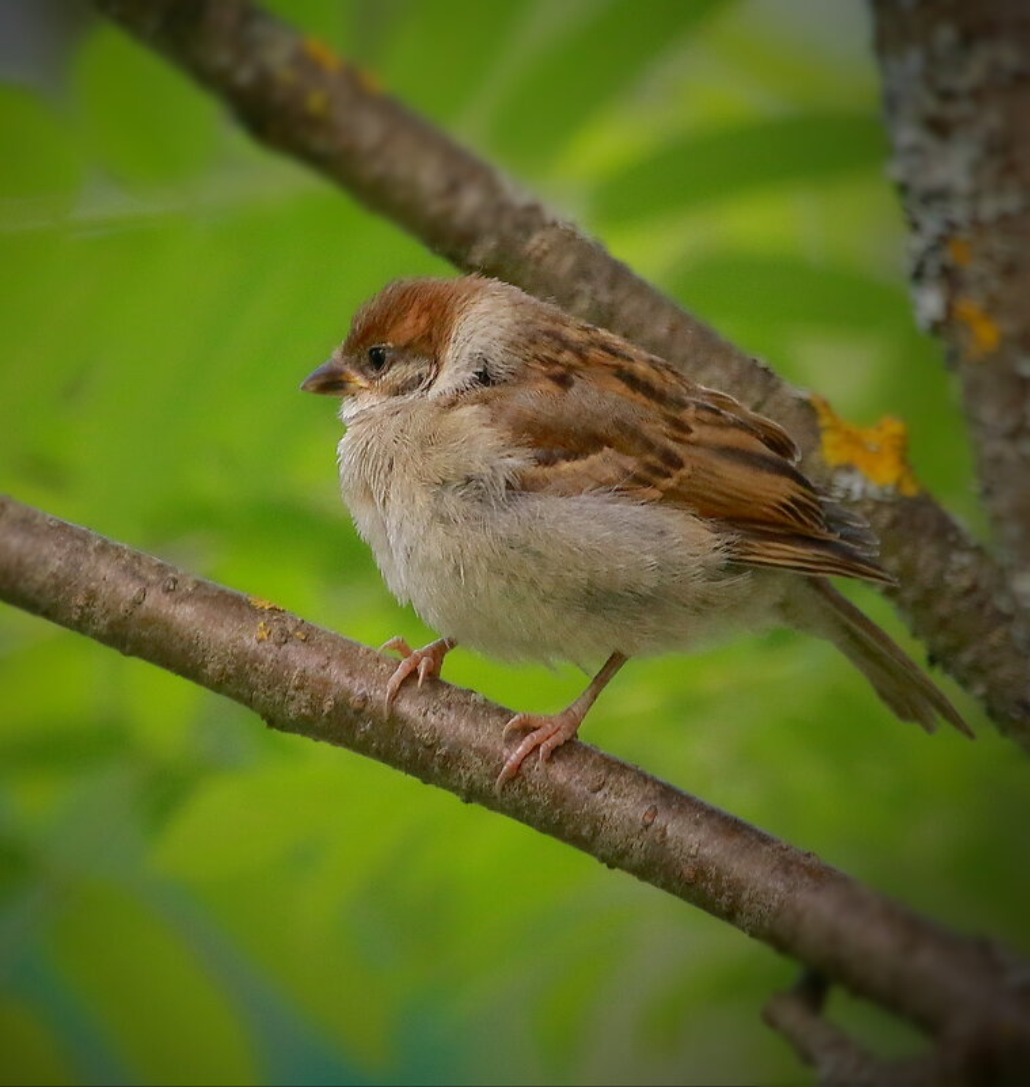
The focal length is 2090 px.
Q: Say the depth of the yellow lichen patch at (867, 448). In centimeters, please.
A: 35.2 centimeters
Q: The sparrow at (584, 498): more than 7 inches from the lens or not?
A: yep
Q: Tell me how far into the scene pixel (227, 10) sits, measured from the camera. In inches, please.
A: 12.6 inches
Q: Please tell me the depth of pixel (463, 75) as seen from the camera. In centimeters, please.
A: 35.8 centimeters
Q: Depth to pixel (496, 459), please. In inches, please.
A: 13.8 inches
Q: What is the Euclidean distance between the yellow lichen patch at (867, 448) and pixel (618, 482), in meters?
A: 0.043 meters
